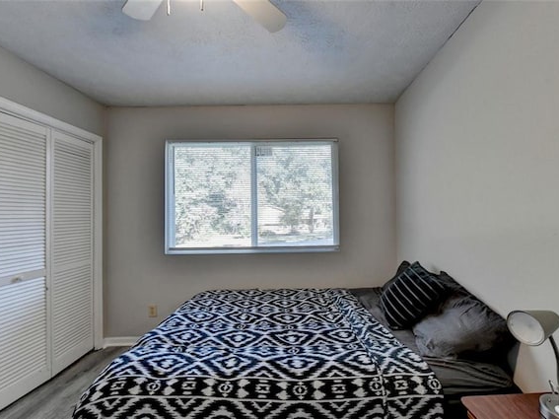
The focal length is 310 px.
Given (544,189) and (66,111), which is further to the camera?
(66,111)

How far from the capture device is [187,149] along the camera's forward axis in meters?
3.15

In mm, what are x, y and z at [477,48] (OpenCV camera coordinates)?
(1110, -899, 1730)

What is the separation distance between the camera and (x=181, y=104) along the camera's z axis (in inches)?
125

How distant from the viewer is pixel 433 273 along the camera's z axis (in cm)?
218

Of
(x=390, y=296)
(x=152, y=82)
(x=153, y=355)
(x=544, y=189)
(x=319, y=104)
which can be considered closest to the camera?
(x=544, y=189)

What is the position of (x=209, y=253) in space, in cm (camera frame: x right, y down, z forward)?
(-69, 44, 312)

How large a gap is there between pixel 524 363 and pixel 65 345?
3258mm

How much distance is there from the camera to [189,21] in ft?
6.04

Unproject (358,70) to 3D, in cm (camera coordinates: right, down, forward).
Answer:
(62, -110, 246)

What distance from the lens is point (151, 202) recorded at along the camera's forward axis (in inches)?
127

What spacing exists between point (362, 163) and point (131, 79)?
7.31ft

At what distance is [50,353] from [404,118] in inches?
143

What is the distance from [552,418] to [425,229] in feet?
5.17

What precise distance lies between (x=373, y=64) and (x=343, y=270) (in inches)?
75.1

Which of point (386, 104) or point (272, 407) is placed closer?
point (272, 407)

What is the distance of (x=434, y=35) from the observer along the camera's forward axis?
2001mm

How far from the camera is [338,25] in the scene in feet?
6.11

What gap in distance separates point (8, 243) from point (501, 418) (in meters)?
2.91

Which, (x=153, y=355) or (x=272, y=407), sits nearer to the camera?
(x=272, y=407)

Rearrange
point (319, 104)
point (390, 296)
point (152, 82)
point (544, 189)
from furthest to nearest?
point (319, 104) > point (152, 82) > point (390, 296) > point (544, 189)

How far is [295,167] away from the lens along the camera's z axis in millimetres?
3130

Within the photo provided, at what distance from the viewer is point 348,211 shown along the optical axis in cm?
318
